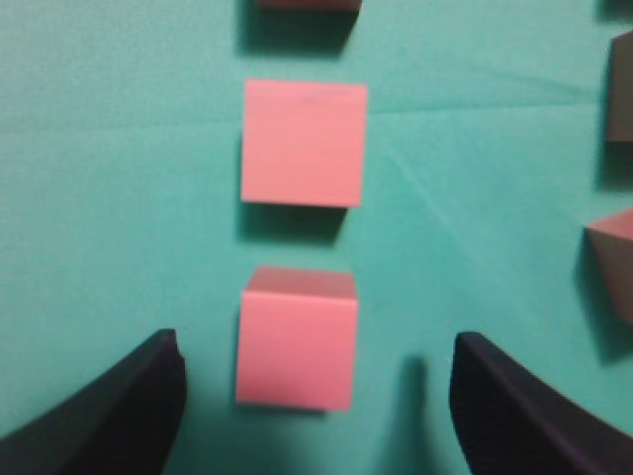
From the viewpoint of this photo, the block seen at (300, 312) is five inches away.
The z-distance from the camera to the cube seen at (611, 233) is six inches.
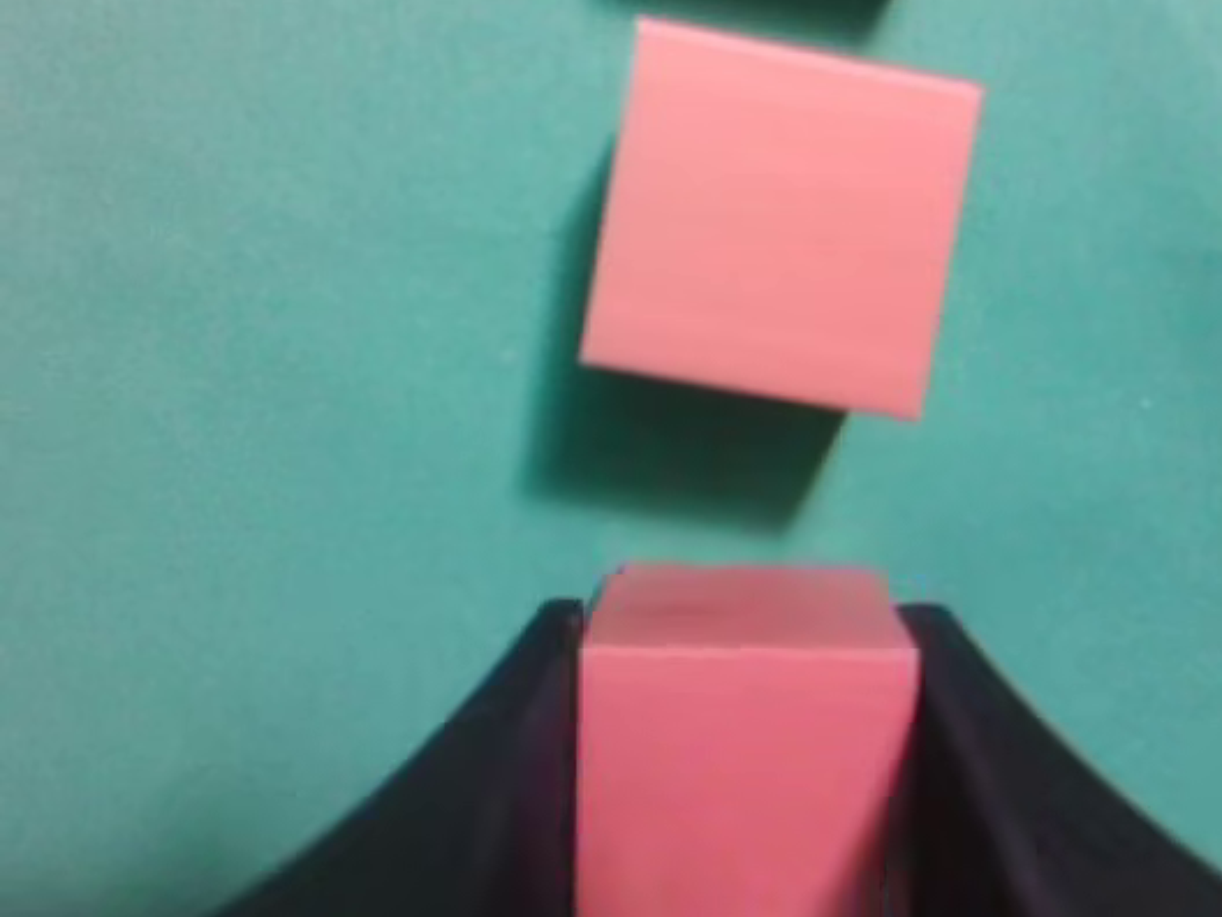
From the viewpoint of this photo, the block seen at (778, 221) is four inches away.
